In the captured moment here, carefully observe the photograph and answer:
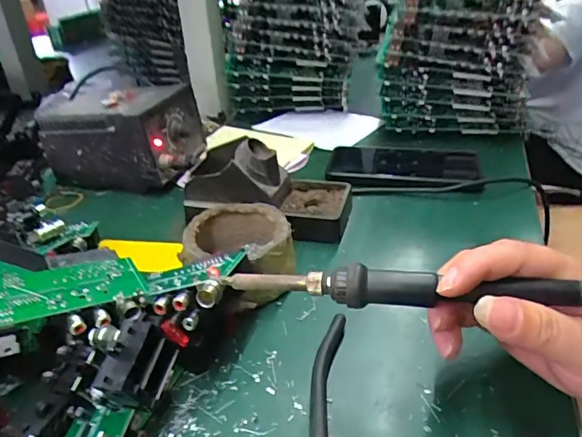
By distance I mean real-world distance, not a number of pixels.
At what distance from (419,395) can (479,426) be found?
0.035m

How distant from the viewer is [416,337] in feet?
1.012

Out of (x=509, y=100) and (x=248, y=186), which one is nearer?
(x=248, y=186)

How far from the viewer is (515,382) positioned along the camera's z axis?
0.276 metres

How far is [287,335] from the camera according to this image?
1.046 feet

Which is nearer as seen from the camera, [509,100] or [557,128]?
[509,100]

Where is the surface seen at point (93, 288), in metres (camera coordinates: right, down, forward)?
(-0.117, 0.041, 0.274)

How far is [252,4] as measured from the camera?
2.066ft

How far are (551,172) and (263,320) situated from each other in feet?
3.241

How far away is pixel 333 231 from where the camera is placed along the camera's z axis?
0.406 metres

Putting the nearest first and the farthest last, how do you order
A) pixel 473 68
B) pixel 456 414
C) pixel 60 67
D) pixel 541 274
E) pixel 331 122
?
pixel 541 274 < pixel 456 414 < pixel 473 68 < pixel 331 122 < pixel 60 67

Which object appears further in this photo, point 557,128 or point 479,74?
point 557,128

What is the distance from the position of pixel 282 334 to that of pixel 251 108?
17.55 inches

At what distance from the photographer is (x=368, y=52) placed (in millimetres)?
928

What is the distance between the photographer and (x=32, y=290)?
259mm

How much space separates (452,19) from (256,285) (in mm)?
386

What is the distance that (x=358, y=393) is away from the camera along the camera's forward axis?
0.276 metres

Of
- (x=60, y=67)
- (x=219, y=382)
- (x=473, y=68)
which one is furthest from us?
(x=60, y=67)

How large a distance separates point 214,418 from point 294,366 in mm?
58

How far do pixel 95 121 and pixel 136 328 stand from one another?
1.076 ft

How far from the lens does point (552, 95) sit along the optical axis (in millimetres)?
959

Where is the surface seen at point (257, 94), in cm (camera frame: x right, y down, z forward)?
(-4.9, -18.1, 67.5)

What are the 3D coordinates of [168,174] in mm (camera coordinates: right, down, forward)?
(-133, -47, 501)
